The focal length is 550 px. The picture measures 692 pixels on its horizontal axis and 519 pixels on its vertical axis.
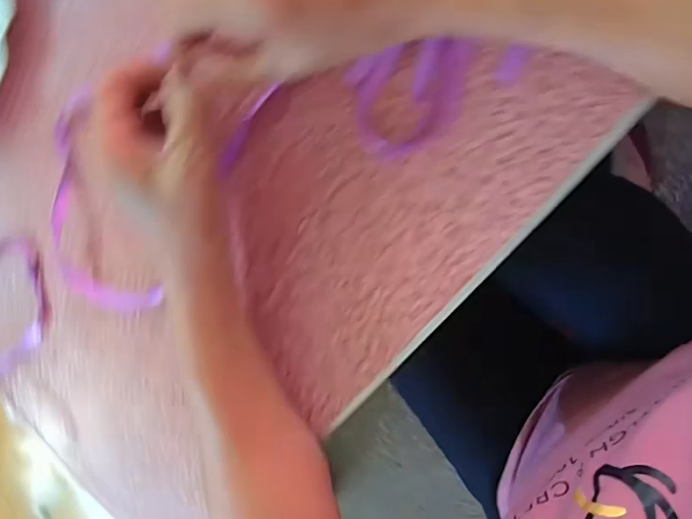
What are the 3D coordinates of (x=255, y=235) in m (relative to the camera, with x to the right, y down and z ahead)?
(-0.056, -0.015, 0.334)

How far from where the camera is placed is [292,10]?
0.697 ft

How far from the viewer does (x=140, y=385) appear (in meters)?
0.386

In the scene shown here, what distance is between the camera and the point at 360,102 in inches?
11.73

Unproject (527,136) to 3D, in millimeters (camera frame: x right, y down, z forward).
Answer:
(97, -68, 278)

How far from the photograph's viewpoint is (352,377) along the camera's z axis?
33.2cm

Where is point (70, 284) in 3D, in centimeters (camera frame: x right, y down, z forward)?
(-21.7, 1.8, 38.8)

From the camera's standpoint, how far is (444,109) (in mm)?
286

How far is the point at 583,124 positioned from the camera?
268 mm

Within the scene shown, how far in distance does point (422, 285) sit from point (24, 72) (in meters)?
0.350

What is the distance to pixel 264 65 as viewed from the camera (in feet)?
0.803

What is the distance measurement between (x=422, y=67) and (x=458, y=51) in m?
0.022

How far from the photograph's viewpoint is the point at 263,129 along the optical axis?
1.044 ft

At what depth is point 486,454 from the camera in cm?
48.4
